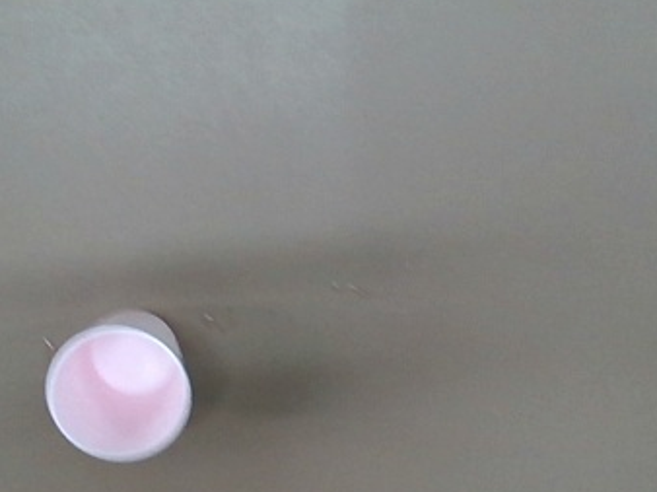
The camera's distance to point (539, 352) is greater than its distance to point (154, 335) by 11.3cm.
